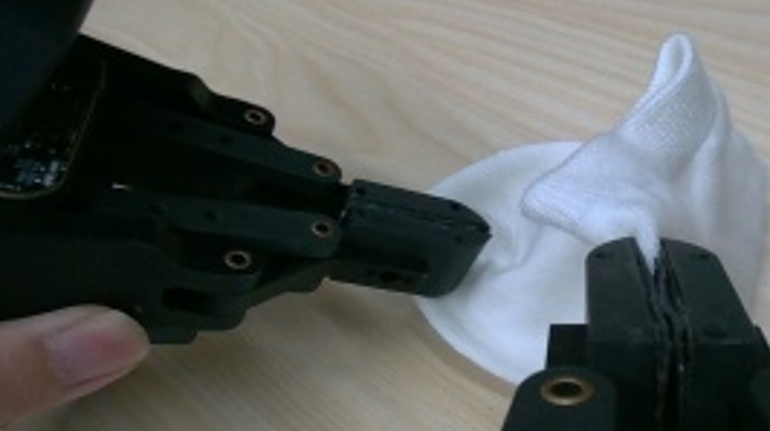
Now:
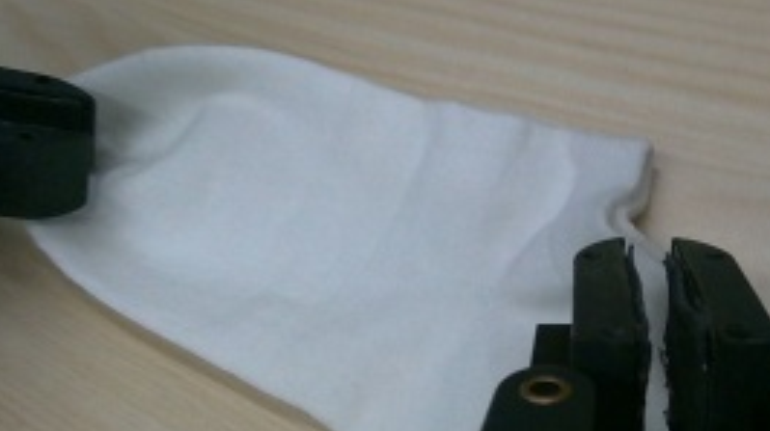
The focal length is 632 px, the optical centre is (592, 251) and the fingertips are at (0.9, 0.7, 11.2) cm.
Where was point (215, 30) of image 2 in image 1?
[496, 114]
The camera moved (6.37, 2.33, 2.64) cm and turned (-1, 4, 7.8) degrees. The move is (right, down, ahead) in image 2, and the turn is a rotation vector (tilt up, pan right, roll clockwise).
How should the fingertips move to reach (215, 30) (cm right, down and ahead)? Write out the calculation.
In image 1: (496, 114)
Lens distortion: small
Without the rotation = (496, 114) rotated by (1, -4, -7.8) degrees = (431, 118)
Disparity in x = 431 - 215 = 216 px
Pixels from centre = 431 - 592 = -161 px
Depth = (focal length · move right - pixels from centre · move ahead) / disparity = (632 · 6.37 - (-161) · 2.64) / 216 = (4025.84 - (-425.04)) / 216 = 4450.88 / 216 = 20.6 cm
Right of the camera = (x - centre x) · depth / focal length = (215 - 592) · 20.6 / 632 = -12.3 cm
Down from the camera = (y - centre y) · depth / focal length = (30 - 251) · 20.6 / 632 = -7.2 cm
From the fingertips = (right, down, depth) - fingertips = (-12.3, -7.2, 20.6) - (0.9, 0.7, 11.2) = (-13.2, -7.9, 9.4) cm
Would the fingertips close on that exact spot? no
